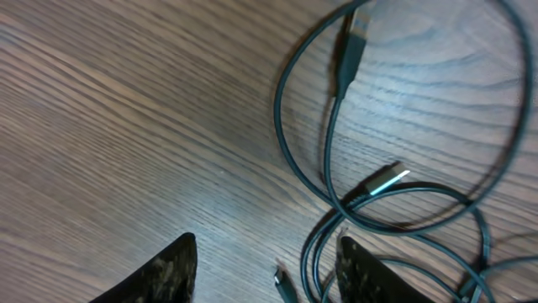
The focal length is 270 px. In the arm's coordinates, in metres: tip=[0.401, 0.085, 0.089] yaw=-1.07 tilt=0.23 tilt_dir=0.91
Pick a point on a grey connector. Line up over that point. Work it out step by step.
Grey connector: at (389, 176)
Where the gripper would land: (281, 166)
Offset right in the image ≈ 0.073 m
Offset up in the image ≈ -0.004 m
Image right, in the arm's axes = (cos(yaw), sin(yaw)) = (cos(-1.07), sin(-1.07)) = (0.480, -0.877)
Image up, in the arm's axes = (-sin(yaw), cos(yaw)) = (0.877, 0.480)
Move = offset right × image right + offset up × image up = 0.073 × (0.480, -0.877) + (-0.004) × (0.877, 0.480) = (0.032, -0.066) m
New position = tip + move = (0.401, 0.085) + (0.032, -0.066) = (0.433, 0.019) m
Length of the move = √(0.032² + (-0.066)²) = 0.073 m
Already lined up (within 0.02 m)? 0.073 ≥ 0.02, so no
